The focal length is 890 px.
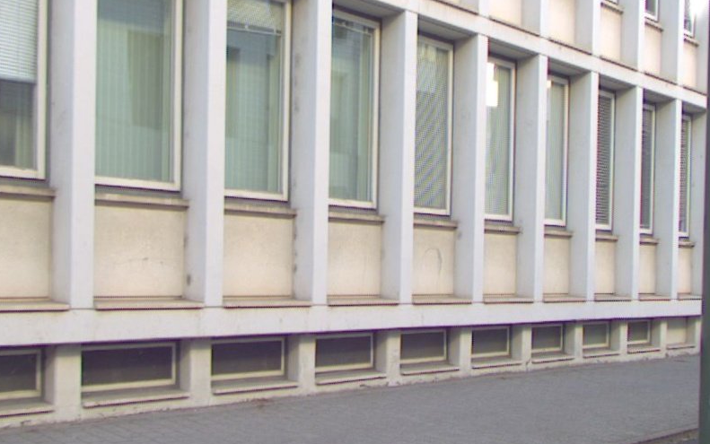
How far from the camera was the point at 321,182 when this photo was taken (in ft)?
28.4

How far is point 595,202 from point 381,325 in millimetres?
4445

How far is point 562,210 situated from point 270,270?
5.42 meters

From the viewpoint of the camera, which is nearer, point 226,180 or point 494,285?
point 226,180

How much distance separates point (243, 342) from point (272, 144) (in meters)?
1.98

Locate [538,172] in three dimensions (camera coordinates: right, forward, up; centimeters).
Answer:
(227, 1150, 58)

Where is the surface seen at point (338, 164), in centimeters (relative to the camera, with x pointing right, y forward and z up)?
(-19, 983, 60)

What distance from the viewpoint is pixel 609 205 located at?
13.5 meters

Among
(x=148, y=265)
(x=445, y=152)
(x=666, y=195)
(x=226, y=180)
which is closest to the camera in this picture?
(x=148, y=265)

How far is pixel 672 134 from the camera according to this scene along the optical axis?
575 inches

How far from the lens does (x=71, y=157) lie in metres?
6.71

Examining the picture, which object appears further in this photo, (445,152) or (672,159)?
(672,159)

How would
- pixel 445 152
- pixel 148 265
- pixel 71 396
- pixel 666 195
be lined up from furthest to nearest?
pixel 666 195, pixel 445 152, pixel 148 265, pixel 71 396

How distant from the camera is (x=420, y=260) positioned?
397 inches

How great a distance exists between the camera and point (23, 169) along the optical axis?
6708 mm

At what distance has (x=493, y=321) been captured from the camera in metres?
11.1

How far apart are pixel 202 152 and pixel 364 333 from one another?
2876 millimetres

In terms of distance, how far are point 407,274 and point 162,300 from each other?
3176 millimetres

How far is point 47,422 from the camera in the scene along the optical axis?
21.4 ft

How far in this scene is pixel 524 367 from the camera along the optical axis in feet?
37.5

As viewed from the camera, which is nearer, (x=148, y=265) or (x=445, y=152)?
(x=148, y=265)

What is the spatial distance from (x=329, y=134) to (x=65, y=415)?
432 centimetres

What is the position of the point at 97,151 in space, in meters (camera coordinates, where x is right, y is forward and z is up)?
(-2.24, 7.61, 0.59)
